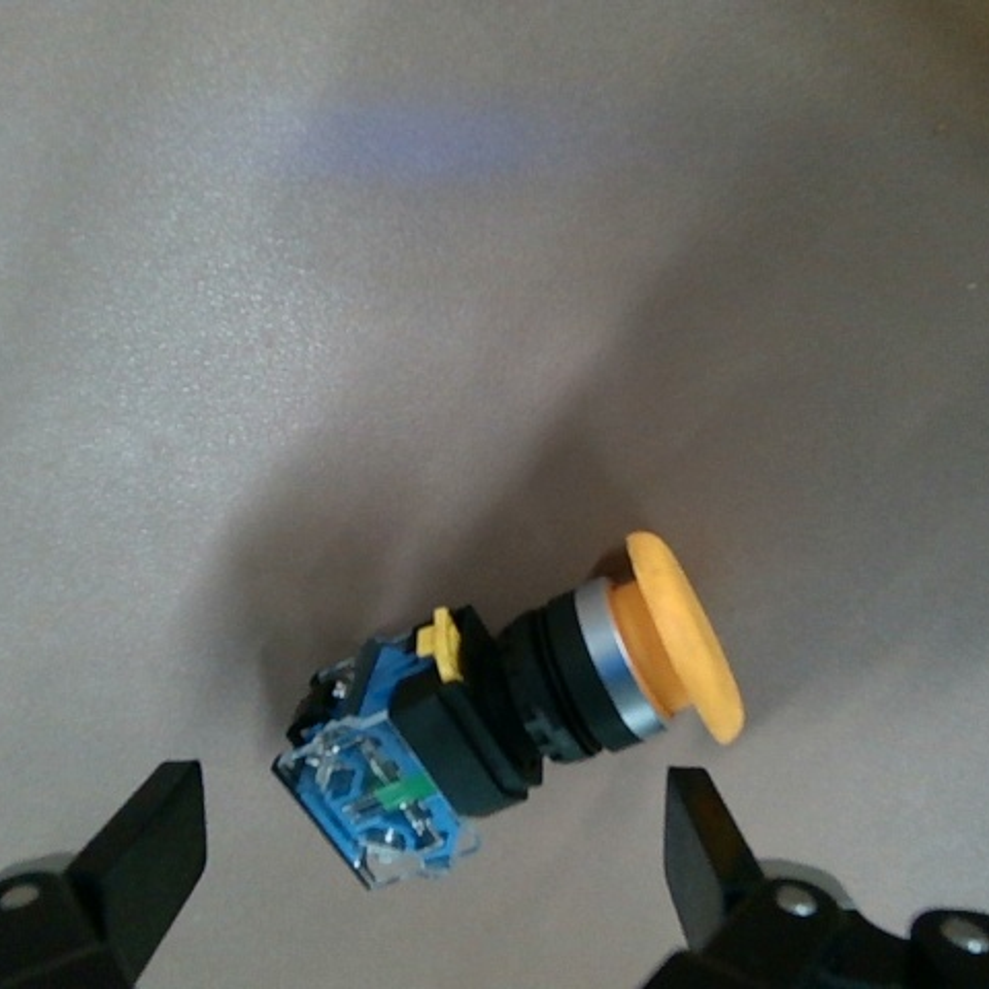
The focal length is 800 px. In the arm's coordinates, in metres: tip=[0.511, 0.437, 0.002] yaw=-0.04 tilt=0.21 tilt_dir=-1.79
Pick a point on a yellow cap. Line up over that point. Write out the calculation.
Yellow cap: at (680, 664)
Where the gripper would land: (443, 787)
Gap right in the picture ≈ 0.041 m
Gap up in the picture ≈ 0.043 m
Picture right, in the arm's axes = (cos(yaw), sin(yaw)) = (cos(-0.04), sin(-0.04)) = (0.999, -0.040)
Picture up, in the arm's axes = (-sin(yaw), cos(yaw)) = (0.040, 0.999)
Move = gap right × picture right + gap up × picture up = 0.041 × (0.999, -0.040) + 0.043 × (0.040, 0.999) = (0.043, 0.041) m
Goal = tip + move = (0.511, 0.437) + (0.043, 0.041) = (0.554, 0.478) m
Distance to move = √(0.043² + 0.041²) = 0.059 m
Lined up before moving (within 0.02 m)? 0.059 ≥ 0.02, so no
